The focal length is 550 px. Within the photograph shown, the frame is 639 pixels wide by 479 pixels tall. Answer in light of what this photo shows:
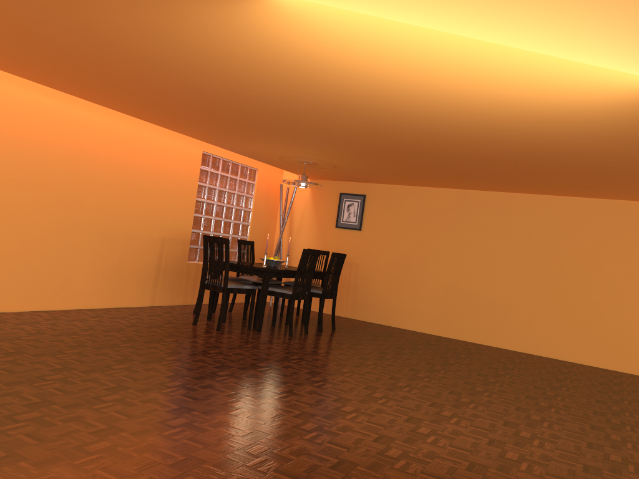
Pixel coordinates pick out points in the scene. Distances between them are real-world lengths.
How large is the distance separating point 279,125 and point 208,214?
2374 millimetres

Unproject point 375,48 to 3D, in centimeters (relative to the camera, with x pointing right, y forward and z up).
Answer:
(24, 240, 83)

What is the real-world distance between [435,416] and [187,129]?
3264 mm

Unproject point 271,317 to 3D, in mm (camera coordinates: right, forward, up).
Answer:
(-527, 6026, -853)

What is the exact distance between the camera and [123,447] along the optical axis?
6.71ft

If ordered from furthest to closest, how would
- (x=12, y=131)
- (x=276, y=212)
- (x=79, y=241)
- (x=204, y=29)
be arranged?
(x=276, y=212)
(x=79, y=241)
(x=12, y=131)
(x=204, y=29)

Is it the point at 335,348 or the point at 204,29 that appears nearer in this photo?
the point at 204,29

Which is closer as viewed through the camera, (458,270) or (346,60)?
(346,60)

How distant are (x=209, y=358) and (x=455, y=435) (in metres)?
1.70

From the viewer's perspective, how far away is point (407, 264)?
664cm

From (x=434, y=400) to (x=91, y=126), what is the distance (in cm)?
363

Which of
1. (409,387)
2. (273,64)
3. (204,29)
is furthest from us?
(409,387)

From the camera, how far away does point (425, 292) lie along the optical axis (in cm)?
651

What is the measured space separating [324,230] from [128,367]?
4283mm

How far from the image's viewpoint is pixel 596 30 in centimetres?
194

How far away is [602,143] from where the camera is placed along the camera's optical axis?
3.47 metres

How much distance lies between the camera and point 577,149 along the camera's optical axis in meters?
3.74

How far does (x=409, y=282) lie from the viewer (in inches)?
260

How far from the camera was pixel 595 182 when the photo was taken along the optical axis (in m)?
4.84

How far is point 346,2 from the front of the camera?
1.99 metres

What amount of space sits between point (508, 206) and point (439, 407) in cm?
351

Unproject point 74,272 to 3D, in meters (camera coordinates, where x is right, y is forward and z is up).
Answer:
(-2.14, 4.84, -0.29)

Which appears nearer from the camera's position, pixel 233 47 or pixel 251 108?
pixel 233 47
